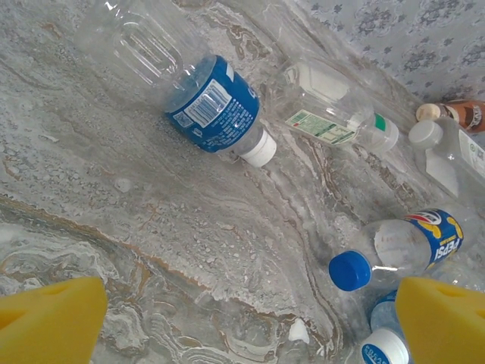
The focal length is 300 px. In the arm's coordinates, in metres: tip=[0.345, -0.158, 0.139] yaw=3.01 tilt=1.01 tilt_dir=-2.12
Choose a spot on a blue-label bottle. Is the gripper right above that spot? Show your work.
Blue-label bottle: pixel (212, 106)
Where the gripper would land: (144, 306)
Gap right in the picture: about 0.011 m
Gap up in the picture: about 0.123 m
Picture right, in the arm's axes = (cos(yaw), sin(yaw)) = (cos(3.01), sin(3.01)) = (-0.991, 0.131)
Picture up, in the arm's axes = (-sin(yaw), cos(yaw)) = (-0.131, -0.991)
Move = gap right * picture right + gap up * picture up = 0.011 * (-0.991, 0.131) + 0.123 * (-0.131, -0.991) = (-0.027, -0.120) m
Goal = tip + move = (0.345, -0.158) + (-0.027, -0.120) = (0.318, -0.278) m
Distance to move = sqrt((-0.027)^2 + (-0.120)^2) = 0.123 m
Lined up (within 0.02 m)? 0.123 >= 0.02, so no
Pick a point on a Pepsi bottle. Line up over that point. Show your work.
Pepsi bottle: pixel (420, 243)
Where the gripper would land: (144, 306)
Gap right in the picture: about 0.225 m
Gap up in the picture: about 0.058 m
Picture right, in the arm's axes = (cos(yaw), sin(yaw)) = (cos(3.01), sin(3.01)) = (-0.991, 0.131)
Picture up, in the arm's axes = (-sin(yaw), cos(yaw)) = (-0.131, -0.991)
Move = gap right * picture right + gap up * picture up = 0.225 * (-0.991, 0.131) + 0.058 * (-0.131, -0.991) = (-0.231, -0.028) m
Goal = tip + move = (0.345, -0.158) + (-0.231, -0.028) = (0.114, -0.186) m
Distance to move = sqrt((-0.231)^2 + (-0.028)^2) = 0.233 m
Lined up to begin with (within 0.02 m)? 0.233 >= 0.02, so no
